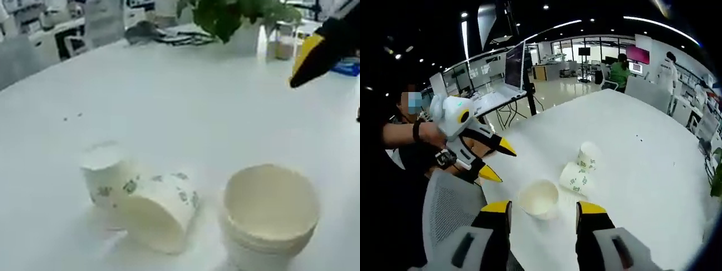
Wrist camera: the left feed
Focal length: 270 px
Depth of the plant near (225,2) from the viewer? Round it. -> 27 in
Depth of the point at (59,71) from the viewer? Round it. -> 36 in
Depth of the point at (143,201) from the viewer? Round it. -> 9 in
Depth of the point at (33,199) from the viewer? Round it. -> 14 in
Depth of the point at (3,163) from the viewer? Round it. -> 17 in
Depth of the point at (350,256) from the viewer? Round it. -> 9 in
